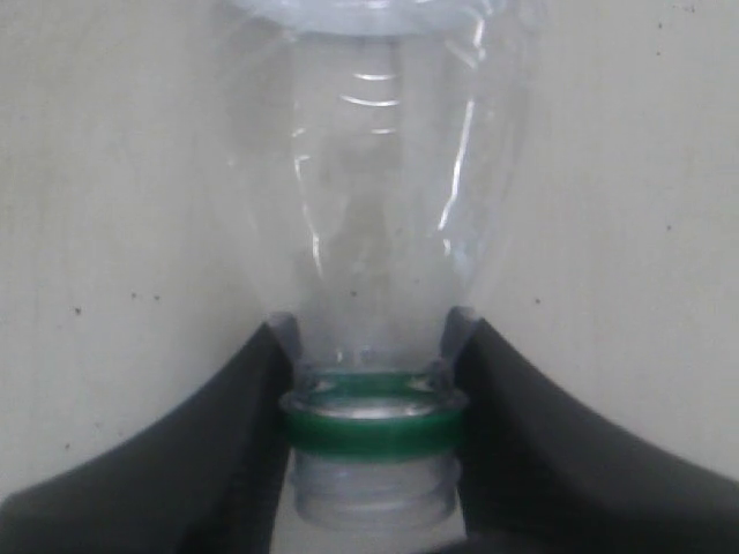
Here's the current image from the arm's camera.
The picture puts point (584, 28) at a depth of 15.0 centimetres.
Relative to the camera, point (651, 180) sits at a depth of 14.6 centimetres.
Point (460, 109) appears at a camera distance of 14.5 centimetres.
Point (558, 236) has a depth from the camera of 14.2 centimetres.
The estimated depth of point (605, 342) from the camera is 13.9 centimetres.
